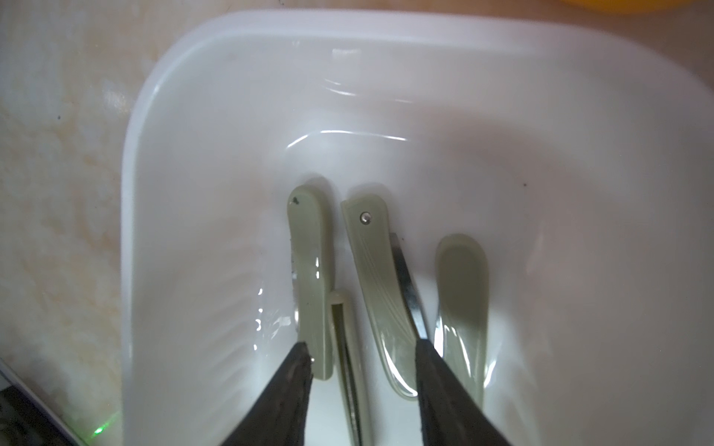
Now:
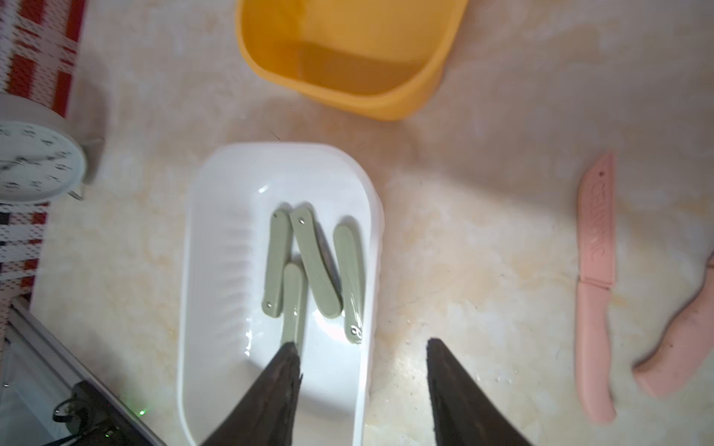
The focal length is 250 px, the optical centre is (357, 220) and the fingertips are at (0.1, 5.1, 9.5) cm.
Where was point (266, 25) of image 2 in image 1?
out of view
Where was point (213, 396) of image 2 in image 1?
out of view
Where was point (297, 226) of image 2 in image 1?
[354, 227]
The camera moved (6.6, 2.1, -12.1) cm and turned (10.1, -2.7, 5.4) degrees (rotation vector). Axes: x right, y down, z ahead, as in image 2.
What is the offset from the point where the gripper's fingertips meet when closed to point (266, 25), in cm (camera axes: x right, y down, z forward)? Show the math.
Match in image 1: out of view, so can't triangulate
Estimated depth ≈ 20.8 cm
Right of the camera ≈ -7.6 cm
Down from the camera ≈ -15.2 cm
From the fingertips = (right, down, depth) - fingertips = (-7.6, -15.2, 20.8) - (0.1, 5.1, 9.5) = (-7.7, -20.3, 11.3) cm
Between the fingers? no
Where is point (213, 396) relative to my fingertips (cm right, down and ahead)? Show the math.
Match in image 1: out of view, so can't triangulate
Estimated depth ≈ 23.3 cm
Right of the camera ≈ -13.5 cm
Down from the camera ≈ 15.3 cm
From the fingertips = (right, down, depth) - fingertips = (-13.5, 15.3, 23.3) - (0.1, 5.1, 9.5) = (-13.6, 10.2, 13.8) cm
Between the fingers? no
